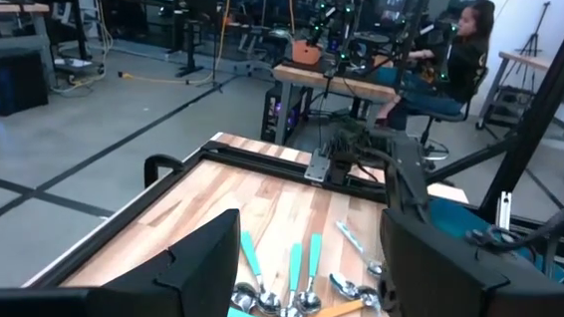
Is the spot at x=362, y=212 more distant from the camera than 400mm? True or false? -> True
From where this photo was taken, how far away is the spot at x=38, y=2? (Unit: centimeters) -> 314.3cm
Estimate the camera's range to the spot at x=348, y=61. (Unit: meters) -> 2.246m
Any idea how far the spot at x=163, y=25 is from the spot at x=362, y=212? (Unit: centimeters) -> 518.0cm
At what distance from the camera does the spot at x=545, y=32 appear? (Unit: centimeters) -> 448.7cm
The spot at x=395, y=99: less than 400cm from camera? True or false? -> True
